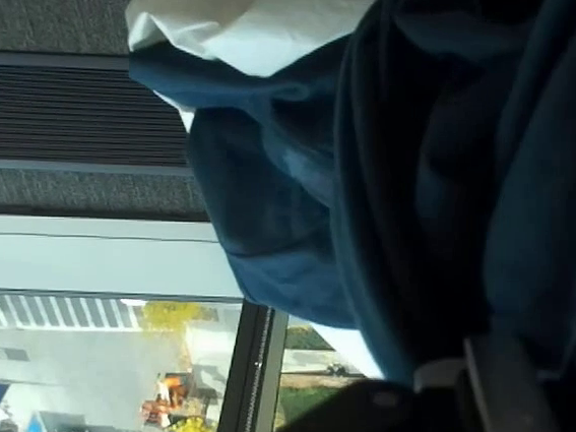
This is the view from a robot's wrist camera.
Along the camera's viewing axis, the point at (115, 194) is 1.53 m out.
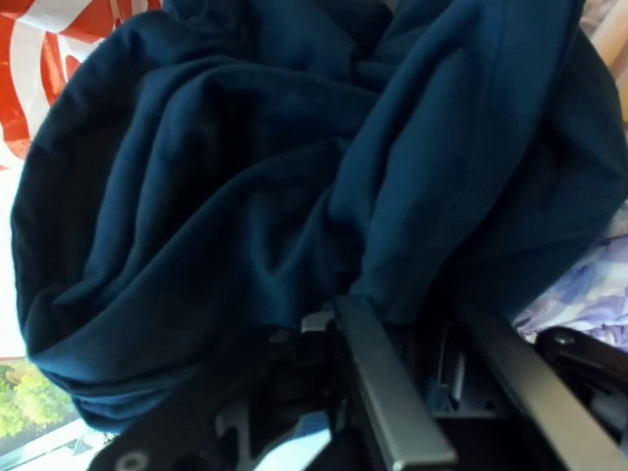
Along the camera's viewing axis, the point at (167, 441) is 0.08 m out.
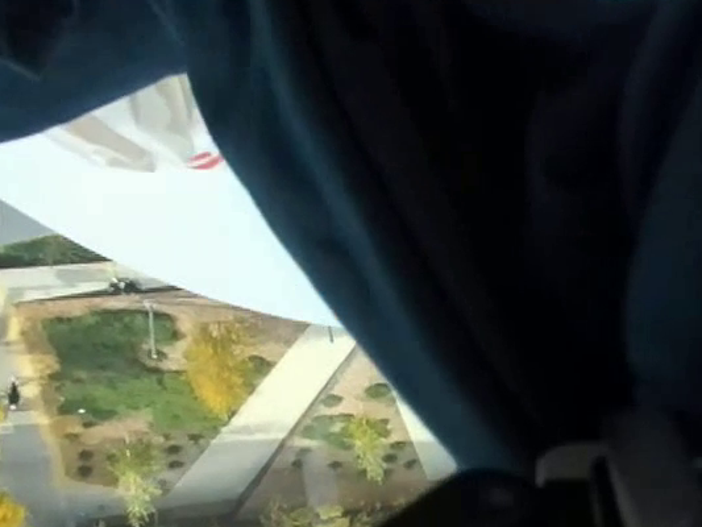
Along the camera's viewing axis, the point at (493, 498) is 0.11 m out.
